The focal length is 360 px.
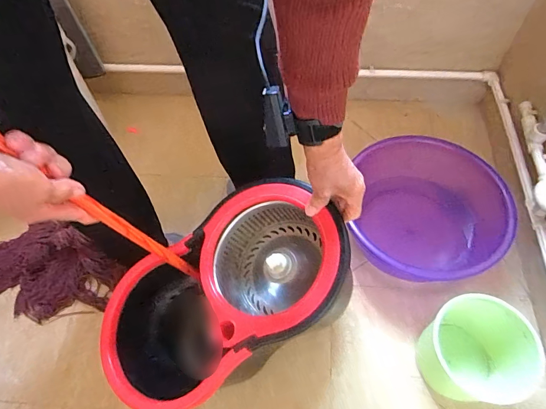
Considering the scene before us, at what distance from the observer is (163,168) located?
1034mm

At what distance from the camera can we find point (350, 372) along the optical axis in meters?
0.70

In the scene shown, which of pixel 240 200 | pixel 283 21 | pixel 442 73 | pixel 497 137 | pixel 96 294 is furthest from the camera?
pixel 442 73

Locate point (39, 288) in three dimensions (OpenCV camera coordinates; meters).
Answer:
(-0.532, 0.197, 0.820)

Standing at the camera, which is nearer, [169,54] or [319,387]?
[319,387]

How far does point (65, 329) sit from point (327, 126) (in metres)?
0.73

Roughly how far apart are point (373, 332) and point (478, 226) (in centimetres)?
36.7

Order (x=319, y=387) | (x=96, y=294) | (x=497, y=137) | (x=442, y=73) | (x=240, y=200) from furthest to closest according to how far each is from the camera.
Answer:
(x=442, y=73), (x=497, y=137), (x=96, y=294), (x=319, y=387), (x=240, y=200)

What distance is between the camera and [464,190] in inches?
35.30

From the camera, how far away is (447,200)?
94.1cm

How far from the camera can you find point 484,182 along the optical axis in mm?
838

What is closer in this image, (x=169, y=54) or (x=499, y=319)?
(x=499, y=319)

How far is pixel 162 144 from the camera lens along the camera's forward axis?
1.05m

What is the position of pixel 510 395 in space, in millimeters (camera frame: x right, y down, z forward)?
(435, 350, 601)

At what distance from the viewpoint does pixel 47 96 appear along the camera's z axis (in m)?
0.49

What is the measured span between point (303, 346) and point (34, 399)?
556 mm

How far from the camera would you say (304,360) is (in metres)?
0.73

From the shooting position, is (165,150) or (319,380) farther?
(165,150)

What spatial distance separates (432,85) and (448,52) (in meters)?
0.10

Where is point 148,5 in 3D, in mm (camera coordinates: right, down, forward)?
(-321, -514, 995)

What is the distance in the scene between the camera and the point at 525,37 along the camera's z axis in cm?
89.7

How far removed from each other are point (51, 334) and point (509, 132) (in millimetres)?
1198

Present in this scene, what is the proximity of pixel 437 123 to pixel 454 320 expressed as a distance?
62.6 centimetres
